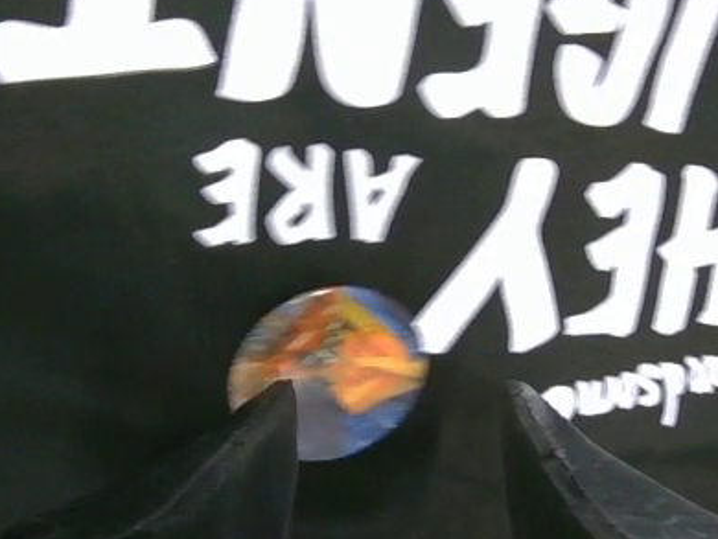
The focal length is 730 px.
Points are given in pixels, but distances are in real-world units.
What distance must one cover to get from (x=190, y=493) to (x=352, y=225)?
79 millimetres

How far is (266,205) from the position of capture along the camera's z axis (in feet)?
0.486

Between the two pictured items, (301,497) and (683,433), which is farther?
(683,433)

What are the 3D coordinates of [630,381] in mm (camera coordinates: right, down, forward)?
(78, 32, 201)

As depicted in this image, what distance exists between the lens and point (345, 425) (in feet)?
0.547

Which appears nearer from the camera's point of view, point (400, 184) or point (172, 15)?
point (172, 15)

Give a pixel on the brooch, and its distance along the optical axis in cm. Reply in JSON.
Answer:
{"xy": [330, 372], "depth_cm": 16.0}

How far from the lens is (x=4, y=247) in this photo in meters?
0.136

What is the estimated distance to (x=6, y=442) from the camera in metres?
0.145

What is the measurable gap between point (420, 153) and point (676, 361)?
107 millimetres

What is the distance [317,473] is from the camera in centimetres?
17.2

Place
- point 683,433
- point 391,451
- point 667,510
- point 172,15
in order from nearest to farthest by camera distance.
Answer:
point 667,510 < point 172,15 < point 391,451 < point 683,433

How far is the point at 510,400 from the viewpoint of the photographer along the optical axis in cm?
13.4

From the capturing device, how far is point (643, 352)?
0.201 meters

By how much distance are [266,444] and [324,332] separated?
0.138 ft

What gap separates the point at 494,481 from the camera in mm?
194

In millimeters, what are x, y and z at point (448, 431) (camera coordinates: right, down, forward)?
(23, 42, 183)
